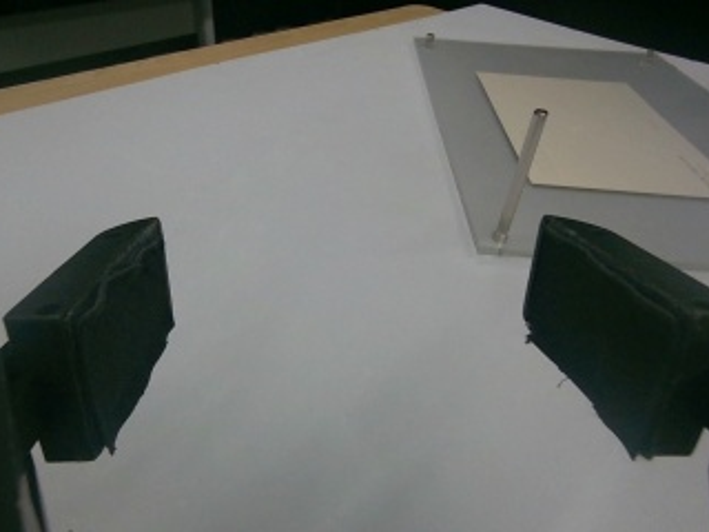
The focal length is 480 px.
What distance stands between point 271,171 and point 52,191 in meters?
0.123

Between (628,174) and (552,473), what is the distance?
0.774 ft

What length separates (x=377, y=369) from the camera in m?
0.187

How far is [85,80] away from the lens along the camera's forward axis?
0.408 m

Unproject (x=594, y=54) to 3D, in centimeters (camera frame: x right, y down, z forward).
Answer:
(25.1, -22.2, 52.2)

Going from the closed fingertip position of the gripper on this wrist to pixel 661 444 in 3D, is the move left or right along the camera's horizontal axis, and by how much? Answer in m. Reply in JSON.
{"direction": "right", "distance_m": 0.051}

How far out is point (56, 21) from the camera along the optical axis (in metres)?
1.403

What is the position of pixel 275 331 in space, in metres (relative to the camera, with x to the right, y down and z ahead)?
(-0.033, 0.027, 0.196)

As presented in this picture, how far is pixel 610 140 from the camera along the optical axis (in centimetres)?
36.3

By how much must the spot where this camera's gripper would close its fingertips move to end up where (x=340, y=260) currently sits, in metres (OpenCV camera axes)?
(-0.004, 0.002, 0.126)

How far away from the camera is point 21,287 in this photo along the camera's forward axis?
198 mm

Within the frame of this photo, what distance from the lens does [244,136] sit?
321 millimetres

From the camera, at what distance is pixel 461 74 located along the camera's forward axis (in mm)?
445

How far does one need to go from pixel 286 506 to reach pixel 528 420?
3.57 inches

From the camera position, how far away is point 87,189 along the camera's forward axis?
0.845 ft

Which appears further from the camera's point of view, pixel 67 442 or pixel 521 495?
pixel 521 495

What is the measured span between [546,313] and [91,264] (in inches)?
3.37

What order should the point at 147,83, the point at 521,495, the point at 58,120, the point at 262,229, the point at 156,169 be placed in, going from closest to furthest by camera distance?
1. the point at 521,495
2. the point at 262,229
3. the point at 156,169
4. the point at 58,120
5. the point at 147,83

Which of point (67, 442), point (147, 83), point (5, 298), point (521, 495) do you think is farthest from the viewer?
point (147, 83)

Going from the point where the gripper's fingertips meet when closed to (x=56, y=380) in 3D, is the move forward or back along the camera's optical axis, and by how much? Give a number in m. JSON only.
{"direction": "back", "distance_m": 0.042}

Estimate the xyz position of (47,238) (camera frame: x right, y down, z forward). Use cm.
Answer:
(-15.1, -1.4, 22.4)

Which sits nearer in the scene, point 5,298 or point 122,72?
point 5,298

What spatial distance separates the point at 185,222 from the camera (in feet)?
0.799

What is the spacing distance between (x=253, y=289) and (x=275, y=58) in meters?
0.307

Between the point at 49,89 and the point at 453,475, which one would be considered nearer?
the point at 453,475

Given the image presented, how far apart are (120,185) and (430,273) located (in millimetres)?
179

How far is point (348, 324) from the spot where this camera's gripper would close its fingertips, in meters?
0.100
